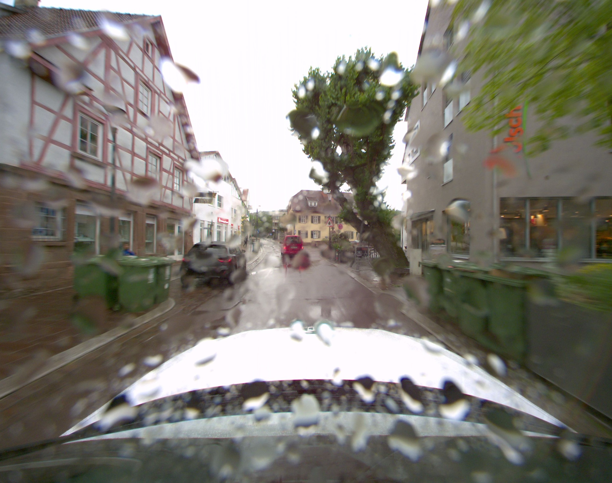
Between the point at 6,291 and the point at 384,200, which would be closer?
the point at 6,291

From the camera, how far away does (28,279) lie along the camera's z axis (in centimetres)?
567

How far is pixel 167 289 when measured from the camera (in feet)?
18.0

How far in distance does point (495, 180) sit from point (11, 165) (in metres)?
14.4

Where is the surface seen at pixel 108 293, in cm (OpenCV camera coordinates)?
(-427, 111, 486)

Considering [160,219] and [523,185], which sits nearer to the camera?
[523,185]

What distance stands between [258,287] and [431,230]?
41.6ft

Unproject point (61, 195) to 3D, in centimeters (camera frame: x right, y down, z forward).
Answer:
(-702, -125, 644)

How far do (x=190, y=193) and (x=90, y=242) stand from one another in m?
6.41

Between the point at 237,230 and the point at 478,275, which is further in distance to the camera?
the point at 237,230

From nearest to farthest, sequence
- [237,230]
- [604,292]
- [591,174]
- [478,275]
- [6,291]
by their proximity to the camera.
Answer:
[604,292]
[478,275]
[6,291]
[591,174]
[237,230]

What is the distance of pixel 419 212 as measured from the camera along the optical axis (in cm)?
1564

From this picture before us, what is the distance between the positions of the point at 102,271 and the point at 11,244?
113 inches

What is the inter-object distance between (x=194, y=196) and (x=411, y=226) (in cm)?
1522

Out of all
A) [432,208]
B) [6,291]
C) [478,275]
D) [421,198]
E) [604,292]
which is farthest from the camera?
[421,198]

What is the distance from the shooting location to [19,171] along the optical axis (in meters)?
5.46

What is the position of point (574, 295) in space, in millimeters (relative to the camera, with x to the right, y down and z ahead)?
(2418, 502, 2093)

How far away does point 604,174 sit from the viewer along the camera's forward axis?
8.32 m

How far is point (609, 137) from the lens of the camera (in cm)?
272

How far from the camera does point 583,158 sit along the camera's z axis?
27.5 ft

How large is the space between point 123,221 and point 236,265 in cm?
562

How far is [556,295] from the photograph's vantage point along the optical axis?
228 centimetres

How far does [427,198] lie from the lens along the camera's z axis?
14.4 meters
